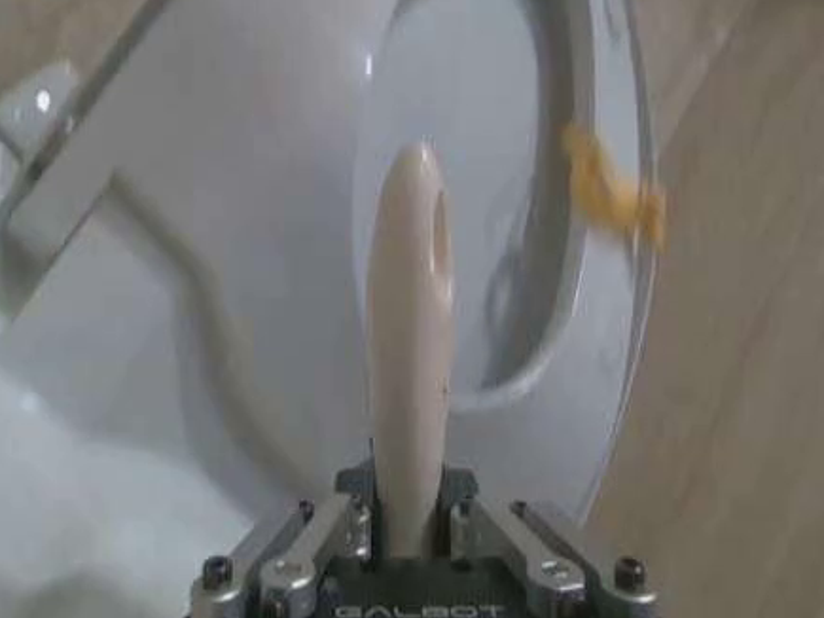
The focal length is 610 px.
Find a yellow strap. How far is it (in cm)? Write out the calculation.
Location: (622, 205)
Edges: (570, 161), (664, 237)
Apparent span = sqrt((664 - 570)^2 + (237 - 161)^2) = 121 px
Actual span ≈ 9.2 cm
Distance from the camera = focal length * actual span / apparent span = 610 * 9.2 / 121 = 46.4 cm
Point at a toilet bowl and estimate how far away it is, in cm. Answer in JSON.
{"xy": [120, 372], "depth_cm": 31.7}
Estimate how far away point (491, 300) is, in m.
0.46
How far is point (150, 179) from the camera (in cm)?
29.0
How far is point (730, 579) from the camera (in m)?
0.61
